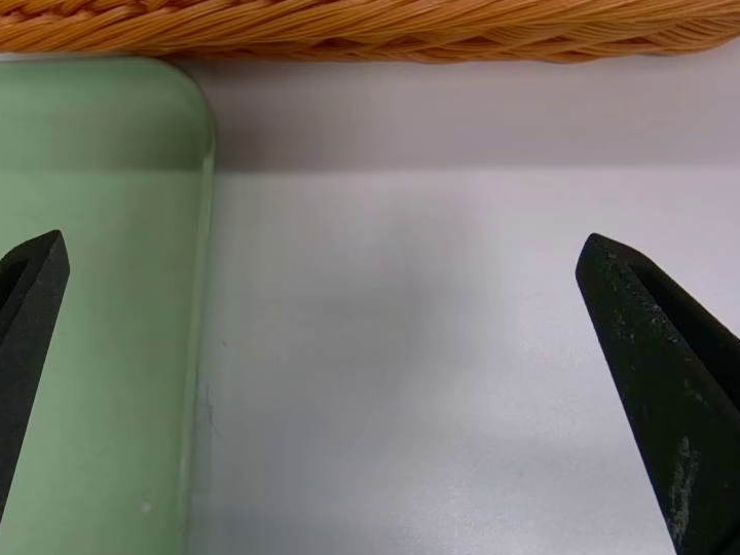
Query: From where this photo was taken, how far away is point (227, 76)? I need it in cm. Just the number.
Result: 25.7
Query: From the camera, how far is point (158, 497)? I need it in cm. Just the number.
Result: 22.0
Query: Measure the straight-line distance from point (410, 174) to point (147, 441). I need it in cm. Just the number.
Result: 13.3
